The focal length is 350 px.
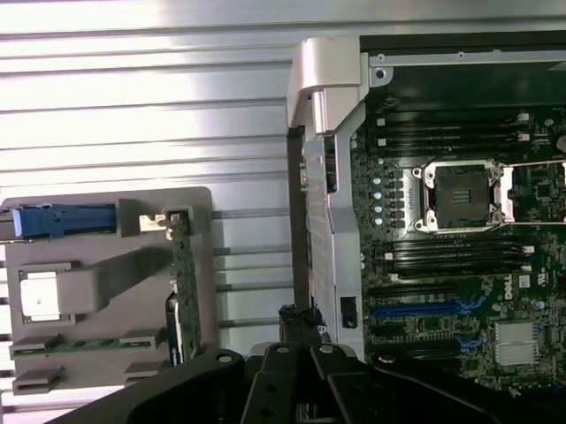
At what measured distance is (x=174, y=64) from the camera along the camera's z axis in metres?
0.370

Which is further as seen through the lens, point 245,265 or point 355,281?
point 245,265

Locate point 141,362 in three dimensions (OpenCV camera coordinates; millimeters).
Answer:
(-149, 156, 368)

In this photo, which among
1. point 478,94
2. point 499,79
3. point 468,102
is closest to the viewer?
point 499,79

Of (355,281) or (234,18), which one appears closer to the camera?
(355,281)

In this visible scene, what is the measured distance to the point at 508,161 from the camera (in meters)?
0.363

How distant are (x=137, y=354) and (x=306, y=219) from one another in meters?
0.230

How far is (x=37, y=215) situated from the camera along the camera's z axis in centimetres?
21.9

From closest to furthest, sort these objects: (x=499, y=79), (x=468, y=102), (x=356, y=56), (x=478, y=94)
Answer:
(x=356, y=56) < (x=499, y=79) < (x=478, y=94) < (x=468, y=102)

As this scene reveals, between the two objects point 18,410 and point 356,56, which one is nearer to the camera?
point 356,56

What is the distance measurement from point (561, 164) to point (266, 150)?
1.028 ft

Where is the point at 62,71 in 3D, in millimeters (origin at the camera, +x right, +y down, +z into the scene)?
(-235, -155, 369)

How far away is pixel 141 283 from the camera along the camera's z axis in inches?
14.60

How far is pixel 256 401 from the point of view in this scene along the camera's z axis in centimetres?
7.7

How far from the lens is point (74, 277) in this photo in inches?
9.01

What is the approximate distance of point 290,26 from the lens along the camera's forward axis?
370 millimetres

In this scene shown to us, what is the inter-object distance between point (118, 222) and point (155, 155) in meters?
0.087

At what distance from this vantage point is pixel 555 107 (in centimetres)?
36.3

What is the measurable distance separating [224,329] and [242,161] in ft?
0.606

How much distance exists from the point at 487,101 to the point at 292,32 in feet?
0.691

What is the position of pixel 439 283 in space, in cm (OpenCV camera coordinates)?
(16.5, 7.2, 36.5)

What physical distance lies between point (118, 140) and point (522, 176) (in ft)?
1.417

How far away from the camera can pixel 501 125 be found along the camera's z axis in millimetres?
359
